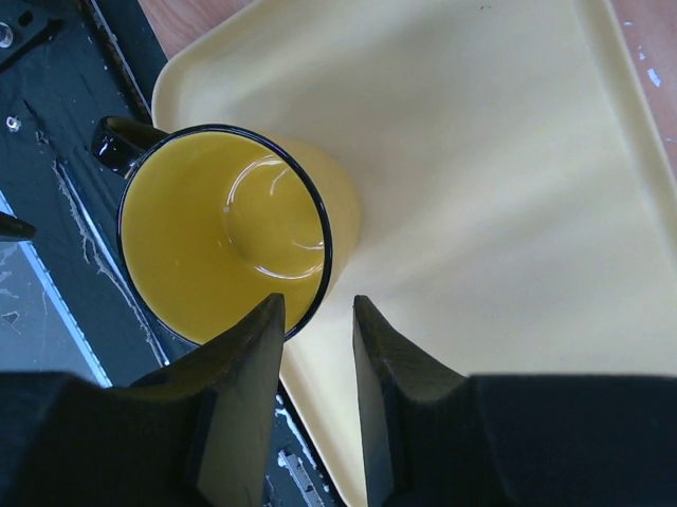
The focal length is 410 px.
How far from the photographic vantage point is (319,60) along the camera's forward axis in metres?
0.211

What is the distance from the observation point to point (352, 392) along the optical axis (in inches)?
9.81

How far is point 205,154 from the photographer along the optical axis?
174mm

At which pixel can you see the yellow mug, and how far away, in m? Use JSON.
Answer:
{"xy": [212, 232], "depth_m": 0.216}

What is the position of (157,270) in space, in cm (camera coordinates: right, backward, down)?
(-7.6, -17.4, 0.9)

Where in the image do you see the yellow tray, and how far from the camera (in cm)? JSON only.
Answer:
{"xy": [497, 211], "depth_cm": 20.7}

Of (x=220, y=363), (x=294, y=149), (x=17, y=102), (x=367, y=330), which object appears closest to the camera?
(x=220, y=363)

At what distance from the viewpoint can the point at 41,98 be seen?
254 mm

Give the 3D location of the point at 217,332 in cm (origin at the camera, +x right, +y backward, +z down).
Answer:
(-5.0, -17.3, 3.4)

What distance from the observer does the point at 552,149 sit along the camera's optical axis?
0.640 feet

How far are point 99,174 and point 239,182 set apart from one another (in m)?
0.103

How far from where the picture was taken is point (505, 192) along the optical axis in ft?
0.670

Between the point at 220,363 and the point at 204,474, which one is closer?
the point at 204,474

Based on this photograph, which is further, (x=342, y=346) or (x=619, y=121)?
(x=342, y=346)

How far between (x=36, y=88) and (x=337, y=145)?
7.69 inches

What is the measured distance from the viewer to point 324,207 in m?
0.141

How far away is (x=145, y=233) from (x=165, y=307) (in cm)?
3.2

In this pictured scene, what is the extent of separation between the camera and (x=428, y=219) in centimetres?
21.6

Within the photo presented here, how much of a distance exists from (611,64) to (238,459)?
21.3 cm
